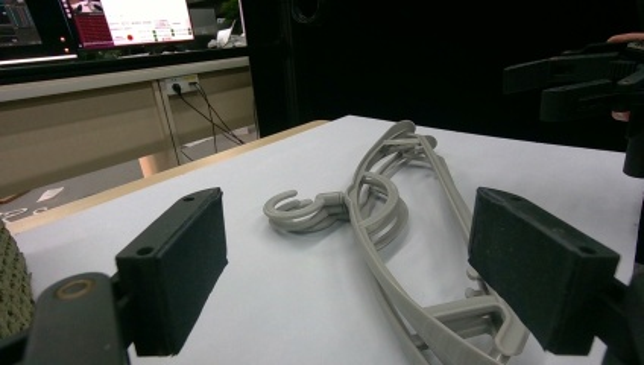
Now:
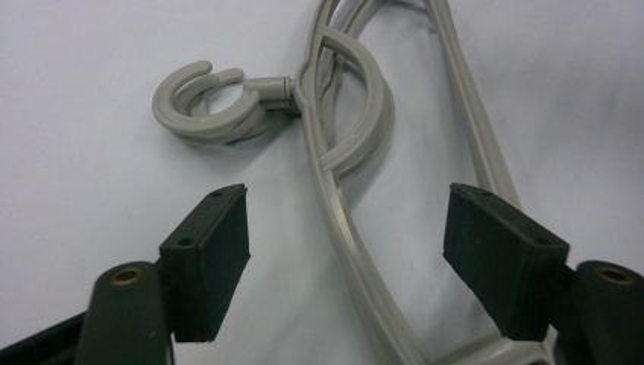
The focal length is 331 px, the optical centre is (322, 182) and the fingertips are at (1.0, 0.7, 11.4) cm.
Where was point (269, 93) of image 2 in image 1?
[330, 200]
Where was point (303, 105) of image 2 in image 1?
[349, 203]
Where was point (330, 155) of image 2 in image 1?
[365, 221]
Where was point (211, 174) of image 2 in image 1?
[291, 248]
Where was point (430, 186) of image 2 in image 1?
[438, 255]
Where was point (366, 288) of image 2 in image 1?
[389, 295]
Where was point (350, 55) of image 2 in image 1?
[378, 183]
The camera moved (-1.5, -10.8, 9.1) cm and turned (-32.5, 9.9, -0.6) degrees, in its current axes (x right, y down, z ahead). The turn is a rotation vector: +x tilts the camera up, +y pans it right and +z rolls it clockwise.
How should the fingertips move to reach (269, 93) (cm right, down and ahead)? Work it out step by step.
In image 1: (330, 200)
Lens distortion: small
With the camera's turn undone = (330, 200) rotated by (32.5, -9.9, 0.6) degrees = (269, -6)
Parallax in y = -6 - 93 = -99 px
Pixels from centre = -6 - 182 = -188 px
Depth = (focal length * move down - pixels from centre * move ahead) / parallax = (331 * (-10.8) - (-188) * 9.1) / (-99) = (-3574.8 - (-1710.8)) / (-99) = -1864 / (-99) = 18.8 cm
Right of the camera = (x - centre x) * depth / focal length = (269 - 322) * 18.8 / 331 = -3.0 cm
Down from the camera = (y - centre y) * depth / focal length = (93 - 182) * 18.8 / 331 = -5.1 cm
Offset = (right, down, depth) - fingertips = (-3.0, -5.1, 18.8) - (1.0, 0.7, 11.4) = (-4.0, -5.8, 7.4) cm
Between the fingers? no
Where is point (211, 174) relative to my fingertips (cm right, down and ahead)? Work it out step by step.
In image 1: (291, 248)
Lens distortion: small
With the camera's turn undone = (291, 248) rotated by (32.5, -9.9, 0.6) degrees = (227, 51)
Parallax in y = 51 - 174 = -123 px
Pixels from centre = 51 - 182 = -131 px
Depth = (focal length * move down - pixels from centre * move ahead) / parallax = (331 * (-10.8) - (-131) * 9.1) / (-123) = (-3574.8 - (-1192.1)) / (-123) = -2382.7 / (-123) = 19.4 cm
Right of the camera = (x - centre x) * depth / focal length = (211 - 322) * 19.4 / 331 = -6.5 cm
Down from the camera = (y - centre y) * depth / focal length = (174 - 182) * 19.4 / 331 = -0.5 cm
Offset = (right, down, depth) - fingertips = (-6.5, -0.5, 19.4) - (1.0, 0.7, 11.4) = (-7.5, -1.2, 8.0) cm
Between the fingers? no
